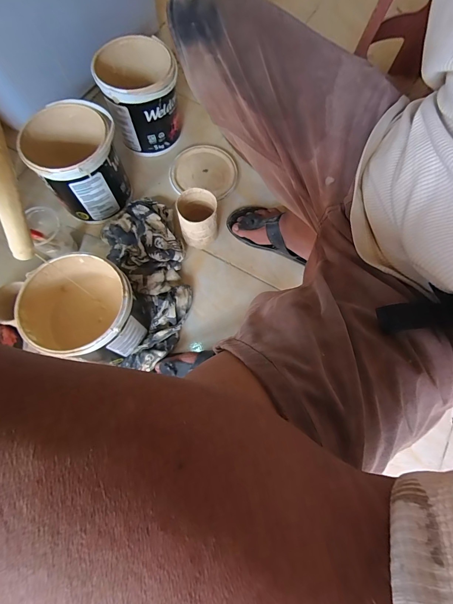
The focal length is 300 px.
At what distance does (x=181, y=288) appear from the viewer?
66.9cm

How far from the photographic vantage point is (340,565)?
0.285 feet

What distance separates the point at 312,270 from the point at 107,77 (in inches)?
28.05

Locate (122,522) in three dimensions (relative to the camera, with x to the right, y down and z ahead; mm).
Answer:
(-28, 59, 79)

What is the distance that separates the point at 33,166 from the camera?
578mm

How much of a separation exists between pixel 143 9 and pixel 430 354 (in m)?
1.226

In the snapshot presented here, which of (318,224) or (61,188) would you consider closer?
(318,224)

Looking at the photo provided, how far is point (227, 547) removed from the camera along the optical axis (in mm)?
80

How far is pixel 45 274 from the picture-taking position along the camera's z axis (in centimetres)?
52.9

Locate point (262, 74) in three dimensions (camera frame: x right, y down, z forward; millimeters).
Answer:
(49, -313, 406)

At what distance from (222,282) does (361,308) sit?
45.6 centimetres

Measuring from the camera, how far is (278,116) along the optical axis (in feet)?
1.348

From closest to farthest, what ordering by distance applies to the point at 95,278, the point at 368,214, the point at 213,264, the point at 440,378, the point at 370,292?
the point at 440,378, the point at 370,292, the point at 368,214, the point at 95,278, the point at 213,264

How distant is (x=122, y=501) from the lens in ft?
0.266

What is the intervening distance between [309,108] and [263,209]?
0.347 meters

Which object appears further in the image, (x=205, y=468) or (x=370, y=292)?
(x=370, y=292)

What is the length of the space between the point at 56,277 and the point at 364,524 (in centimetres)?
59.2

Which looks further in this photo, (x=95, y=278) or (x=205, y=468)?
(x=95, y=278)

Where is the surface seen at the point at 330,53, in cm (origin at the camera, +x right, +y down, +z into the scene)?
(13.8, -33.0, 39.3)

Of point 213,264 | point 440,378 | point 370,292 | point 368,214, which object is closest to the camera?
point 440,378

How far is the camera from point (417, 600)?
7.8cm

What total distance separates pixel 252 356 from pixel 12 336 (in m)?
0.600

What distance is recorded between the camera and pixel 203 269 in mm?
714
